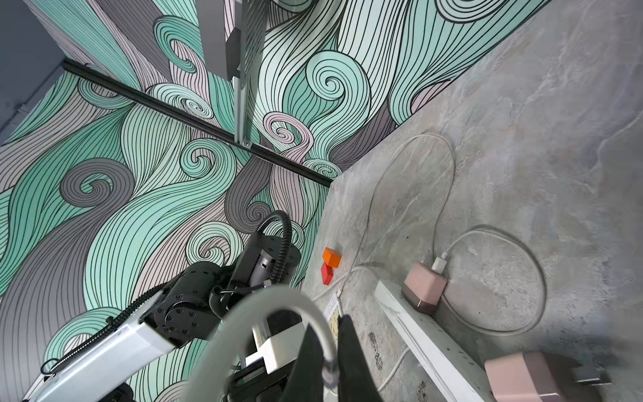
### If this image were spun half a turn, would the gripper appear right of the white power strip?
Yes

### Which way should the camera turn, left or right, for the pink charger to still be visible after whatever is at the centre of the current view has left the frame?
Right

